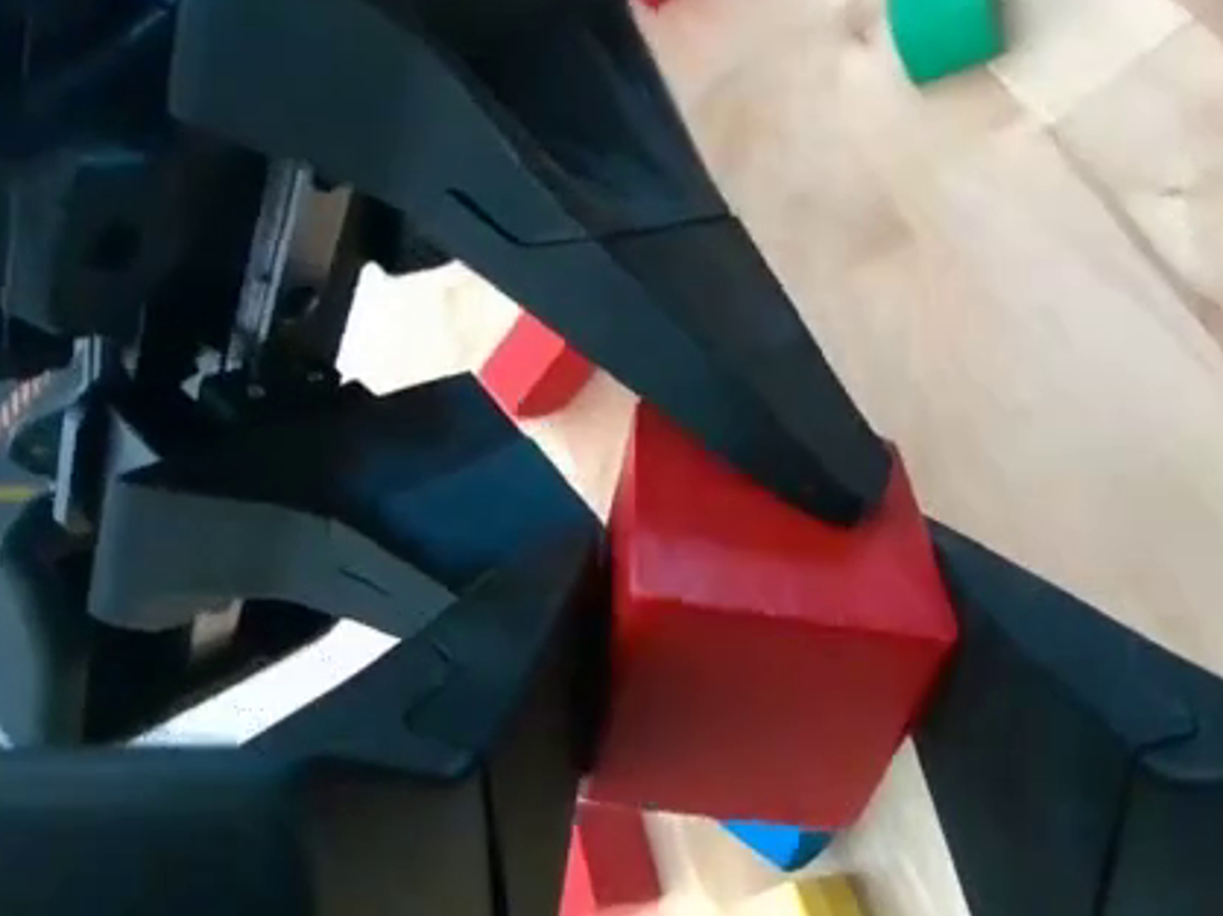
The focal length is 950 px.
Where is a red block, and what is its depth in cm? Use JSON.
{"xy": [785, 624], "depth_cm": 8.1}
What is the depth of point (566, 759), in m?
0.078
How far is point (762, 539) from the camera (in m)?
0.088
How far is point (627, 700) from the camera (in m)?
0.087
